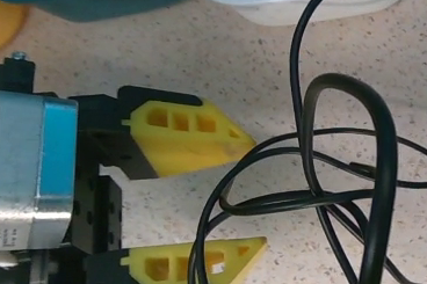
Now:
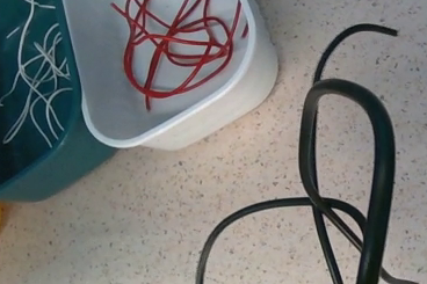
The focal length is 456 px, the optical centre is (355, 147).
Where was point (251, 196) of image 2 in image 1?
[335, 110]
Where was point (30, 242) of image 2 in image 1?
[51, 65]
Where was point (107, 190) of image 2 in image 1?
[161, 40]
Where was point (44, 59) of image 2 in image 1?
out of view
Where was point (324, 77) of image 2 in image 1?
out of view
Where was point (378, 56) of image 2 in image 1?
out of view
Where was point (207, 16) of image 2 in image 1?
out of view
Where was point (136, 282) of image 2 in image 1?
hidden
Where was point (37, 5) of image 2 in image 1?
out of view
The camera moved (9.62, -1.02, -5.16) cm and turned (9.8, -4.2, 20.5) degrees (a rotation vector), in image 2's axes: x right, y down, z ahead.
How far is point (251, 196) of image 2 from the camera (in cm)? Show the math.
Same point in image 1: (335, 110)
Lens distortion: small
With the camera's turn undone = (335, 110) rotated by (-9.8, 4.2, -20.5) degrees = (370, 190)
Disparity in x = 370 - 251 = 119 px
Pixels from centre = 370 - 355 = 15 px
Depth = (focal length × move right - pixels from centre × move ahead) / disparity = (456 × 9.62 - 15 × (-5.16)) / 119 = (4386.72 - (-77.4)) / 119 = 4464.12 / 119 = 37.5 cm
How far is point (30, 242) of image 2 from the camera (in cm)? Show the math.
Same point in image 1: (51, 65)
Lens distortion: too large to triangulate
Depth by eye ≈ 43.3 cm
